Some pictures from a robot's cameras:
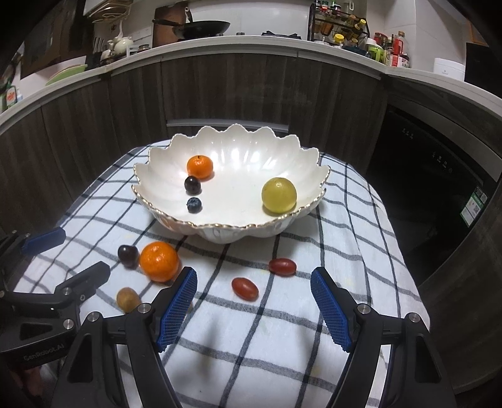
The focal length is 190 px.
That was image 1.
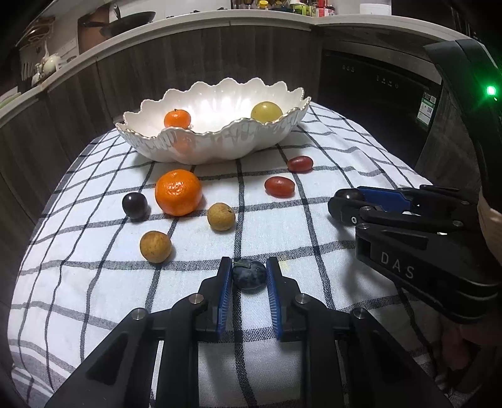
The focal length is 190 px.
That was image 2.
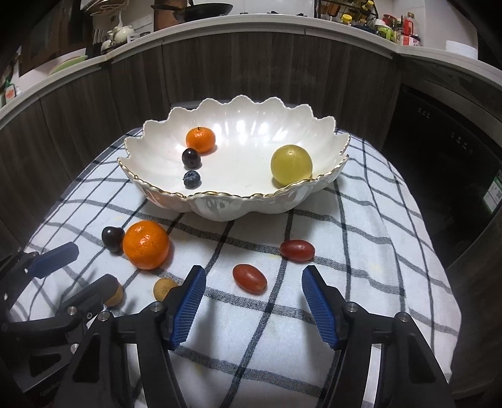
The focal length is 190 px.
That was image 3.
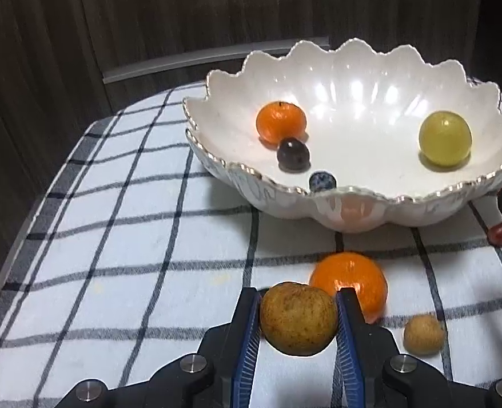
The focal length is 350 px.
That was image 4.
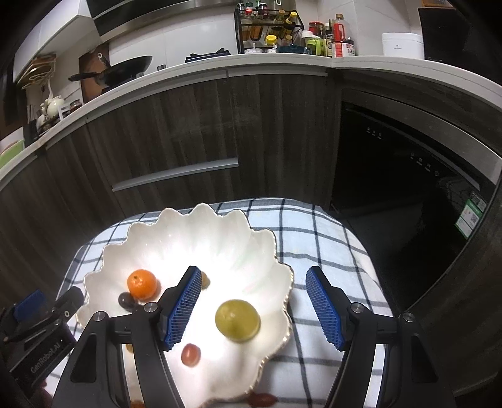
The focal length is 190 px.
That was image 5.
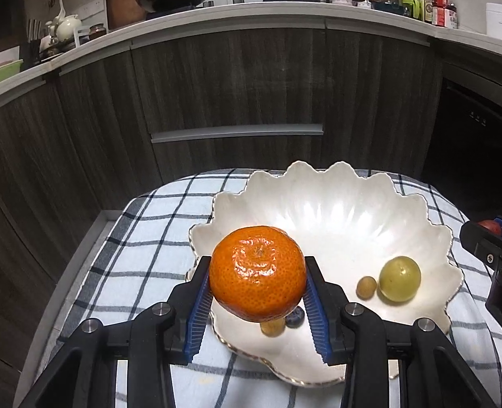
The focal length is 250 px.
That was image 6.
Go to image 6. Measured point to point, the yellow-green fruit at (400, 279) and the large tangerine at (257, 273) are 18.6 centimetres apart.
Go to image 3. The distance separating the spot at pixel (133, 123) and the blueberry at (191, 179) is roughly 97.1 centimetres.
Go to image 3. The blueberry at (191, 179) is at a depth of 21.7 centimetres.
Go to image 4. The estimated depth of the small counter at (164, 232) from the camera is 26.8 centimetres.
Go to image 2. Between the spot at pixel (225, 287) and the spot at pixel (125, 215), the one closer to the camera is the spot at pixel (225, 287).
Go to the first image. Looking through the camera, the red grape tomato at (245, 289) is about 17.8 centimetres away.
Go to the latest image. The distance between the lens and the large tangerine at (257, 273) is 9.3 centimetres.
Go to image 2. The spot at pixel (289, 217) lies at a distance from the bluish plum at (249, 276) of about 7.3 centimetres.
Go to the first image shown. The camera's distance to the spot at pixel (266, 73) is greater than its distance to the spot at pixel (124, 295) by 46.1 centimetres.
